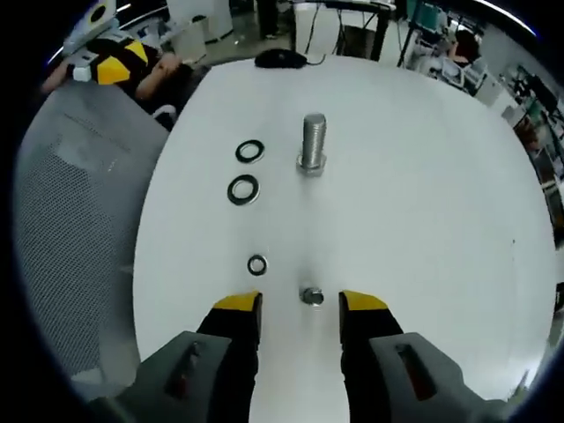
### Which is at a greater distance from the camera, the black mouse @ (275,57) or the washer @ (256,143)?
the black mouse

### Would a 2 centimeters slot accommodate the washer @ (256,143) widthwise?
no

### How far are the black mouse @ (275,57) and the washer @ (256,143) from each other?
23.8 centimeters

